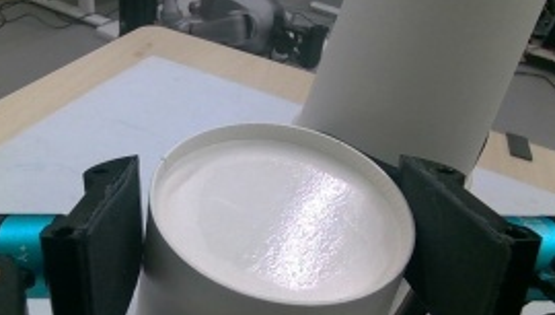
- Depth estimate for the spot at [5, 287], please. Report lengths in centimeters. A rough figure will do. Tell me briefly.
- The spot at [5, 287] is at a depth of 6 cm.
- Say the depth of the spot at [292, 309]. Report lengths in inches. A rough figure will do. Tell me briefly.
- Looking through the camera, the spot at [292, 309] is about 3 in away.
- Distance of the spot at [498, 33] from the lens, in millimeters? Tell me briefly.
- Seen from the camera, the spot at [498, 33] lies at a depth of 137 mm.
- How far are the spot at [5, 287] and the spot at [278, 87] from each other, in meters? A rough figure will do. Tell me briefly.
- The spot at [5, 287] and the spot at [278, 87] sit about 0.44 m from each other.
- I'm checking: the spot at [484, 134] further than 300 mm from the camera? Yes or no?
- no
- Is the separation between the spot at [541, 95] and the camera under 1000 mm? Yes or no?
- no
